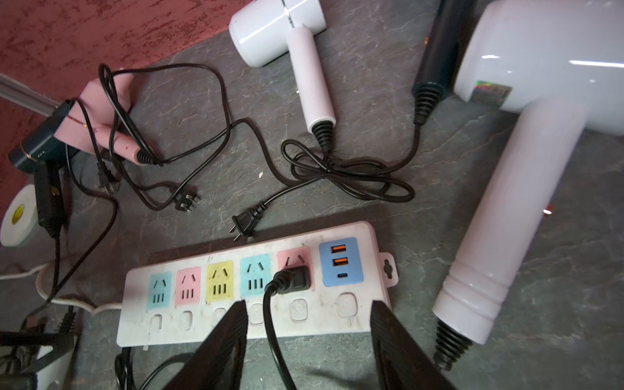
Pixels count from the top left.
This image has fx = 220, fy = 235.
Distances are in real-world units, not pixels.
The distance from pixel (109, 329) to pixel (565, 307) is 0.48m.
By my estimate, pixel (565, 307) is 0.15m from the camera.
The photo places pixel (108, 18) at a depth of 0.41m.
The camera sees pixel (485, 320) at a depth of 0.14m.
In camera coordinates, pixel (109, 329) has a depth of 0.30m.
